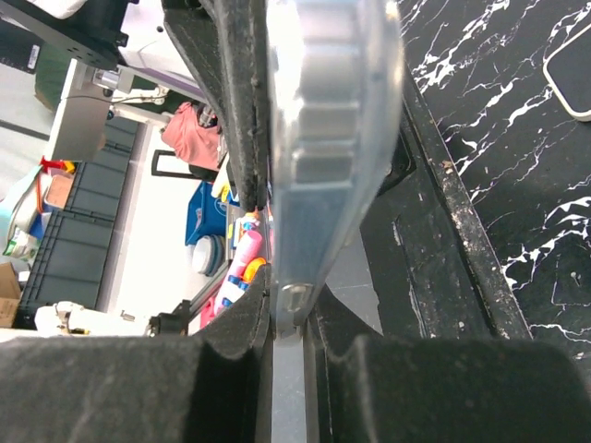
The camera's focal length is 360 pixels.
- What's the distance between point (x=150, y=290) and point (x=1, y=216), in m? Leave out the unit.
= 0.909
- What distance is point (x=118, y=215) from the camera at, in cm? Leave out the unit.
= 233.6
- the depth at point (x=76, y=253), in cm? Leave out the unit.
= 205.4
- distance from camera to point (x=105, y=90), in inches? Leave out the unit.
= 35.9
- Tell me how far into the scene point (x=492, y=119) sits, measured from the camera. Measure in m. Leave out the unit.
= 0.358
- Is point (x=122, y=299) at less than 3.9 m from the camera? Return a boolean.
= True
